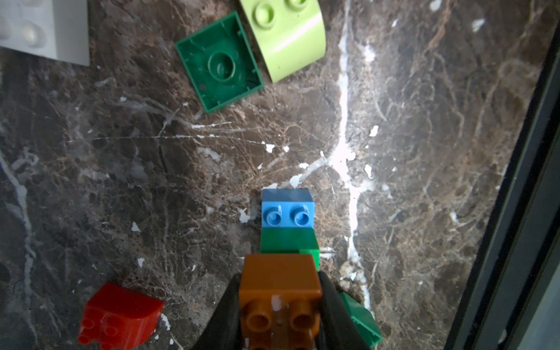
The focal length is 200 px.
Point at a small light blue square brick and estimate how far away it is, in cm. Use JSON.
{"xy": [288, 206], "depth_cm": 11.7}
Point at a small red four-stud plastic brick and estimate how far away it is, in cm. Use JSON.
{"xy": [121, 314], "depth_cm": 14.1}
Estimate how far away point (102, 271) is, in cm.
15.3
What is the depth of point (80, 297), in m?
0.160
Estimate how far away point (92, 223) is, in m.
0.141
